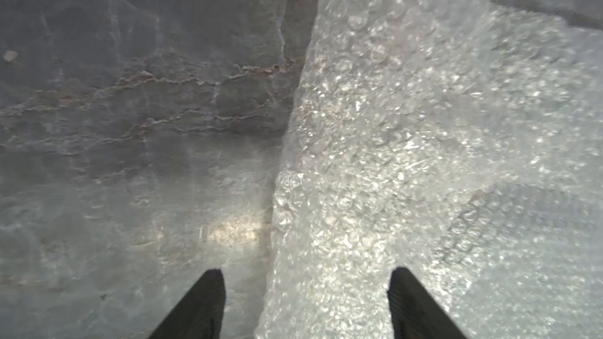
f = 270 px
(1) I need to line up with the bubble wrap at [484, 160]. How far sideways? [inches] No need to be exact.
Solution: Estimate: 5 in to the right.
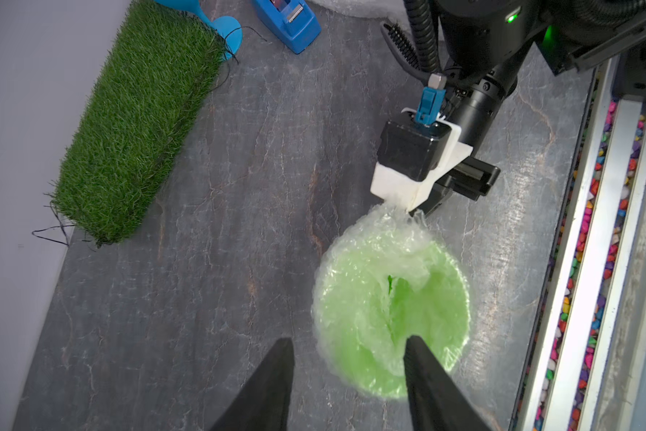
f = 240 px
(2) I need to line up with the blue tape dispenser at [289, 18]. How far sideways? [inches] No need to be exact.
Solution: Estimate: 3 in to the left.
